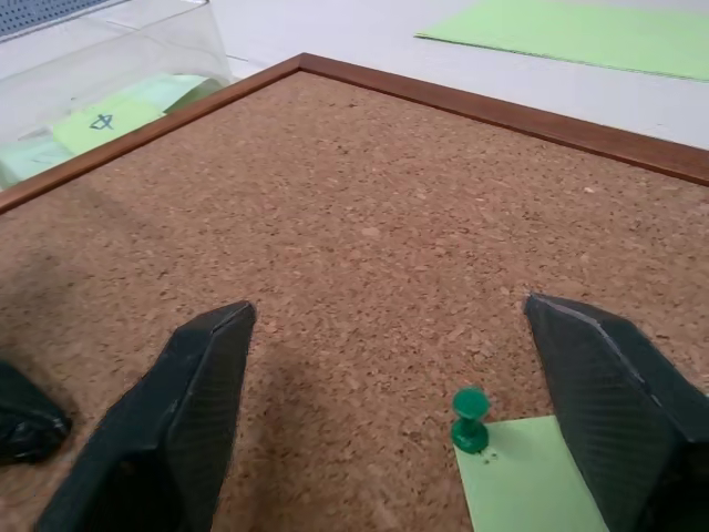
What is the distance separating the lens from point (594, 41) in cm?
26.4

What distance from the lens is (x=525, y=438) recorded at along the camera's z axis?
0.09 m

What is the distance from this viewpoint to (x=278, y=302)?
12.8 centimetres

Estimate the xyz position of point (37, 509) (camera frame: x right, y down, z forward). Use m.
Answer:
(-0.069, 0.053, 0.094)

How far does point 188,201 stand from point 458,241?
0.11 m

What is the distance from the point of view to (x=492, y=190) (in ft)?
0.50

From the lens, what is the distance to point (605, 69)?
23.5cm

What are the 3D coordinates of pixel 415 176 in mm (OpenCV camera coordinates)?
(25, -34, 164)

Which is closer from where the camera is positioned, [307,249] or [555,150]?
[307,249]

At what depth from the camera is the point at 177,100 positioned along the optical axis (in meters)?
0.26

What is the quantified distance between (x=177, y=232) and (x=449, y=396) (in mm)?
114

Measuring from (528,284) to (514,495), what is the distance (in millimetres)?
57

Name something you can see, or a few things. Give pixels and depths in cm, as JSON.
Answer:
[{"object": "green note", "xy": [528, 478], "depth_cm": 8.5}, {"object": "corkboard", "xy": [388, 255], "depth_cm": 13.6}, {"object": "green pin", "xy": [472, 417], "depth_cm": 8.3}]

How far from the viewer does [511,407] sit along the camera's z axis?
9.6 cm

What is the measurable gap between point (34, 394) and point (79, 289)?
0.05 m

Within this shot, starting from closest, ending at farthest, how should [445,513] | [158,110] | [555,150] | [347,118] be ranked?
[445,513], [555,150], [347,118], [158,110]

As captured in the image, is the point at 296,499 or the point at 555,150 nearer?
the point at 296,499

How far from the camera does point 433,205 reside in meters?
0.15
